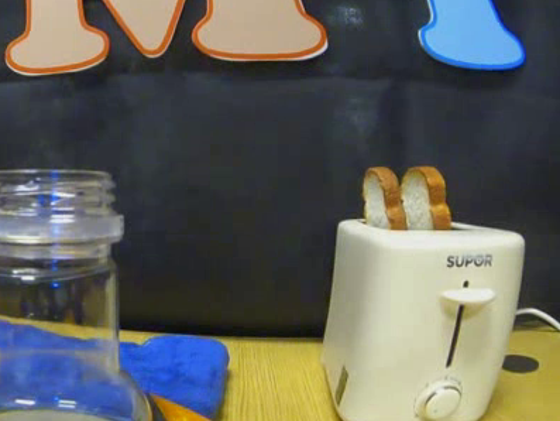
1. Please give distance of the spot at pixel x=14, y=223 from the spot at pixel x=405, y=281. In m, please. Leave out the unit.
0.285
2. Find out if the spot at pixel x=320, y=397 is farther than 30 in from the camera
No.
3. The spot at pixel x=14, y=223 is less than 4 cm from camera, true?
No.
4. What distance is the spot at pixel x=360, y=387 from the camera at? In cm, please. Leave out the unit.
32.4
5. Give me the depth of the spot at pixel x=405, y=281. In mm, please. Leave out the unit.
319
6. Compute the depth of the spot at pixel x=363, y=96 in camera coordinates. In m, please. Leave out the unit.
0.506
